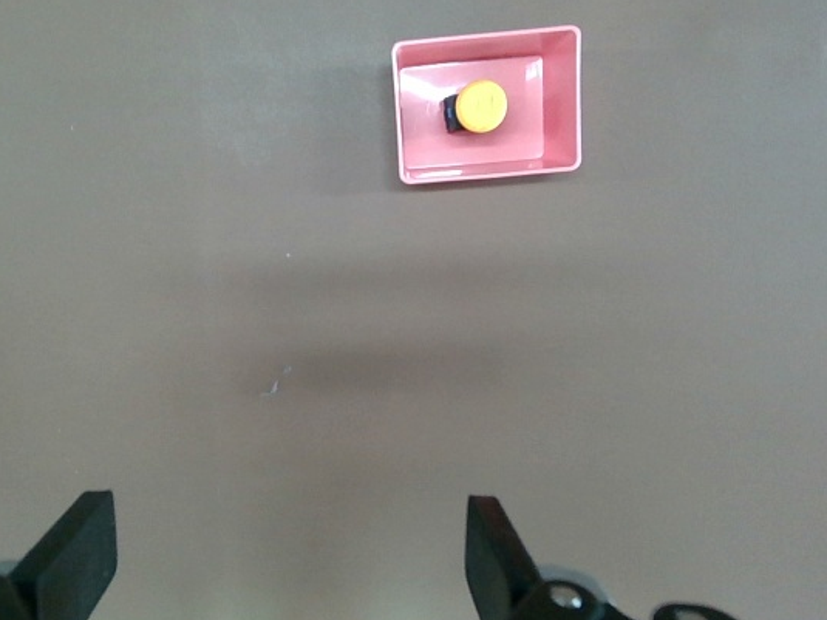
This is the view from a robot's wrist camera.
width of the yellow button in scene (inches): 1.5
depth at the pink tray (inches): 20.6
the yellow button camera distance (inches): 17.9
